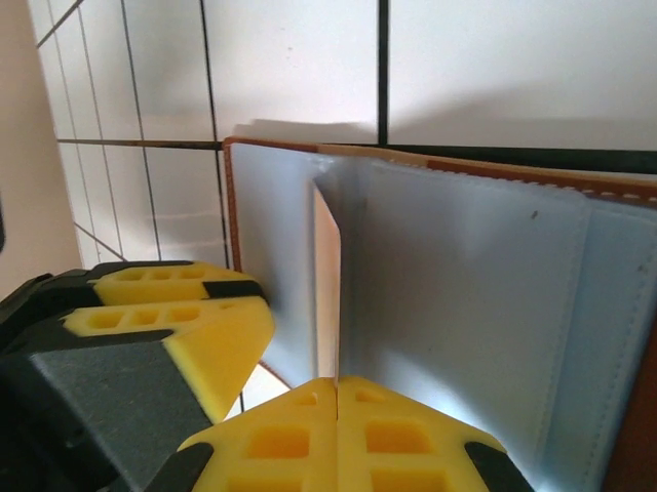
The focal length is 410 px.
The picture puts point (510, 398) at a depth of 84 mm.
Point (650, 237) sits 62 mm from the camera.
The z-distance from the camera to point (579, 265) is 69 mm.
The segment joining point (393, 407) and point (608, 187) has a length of 53 mm.
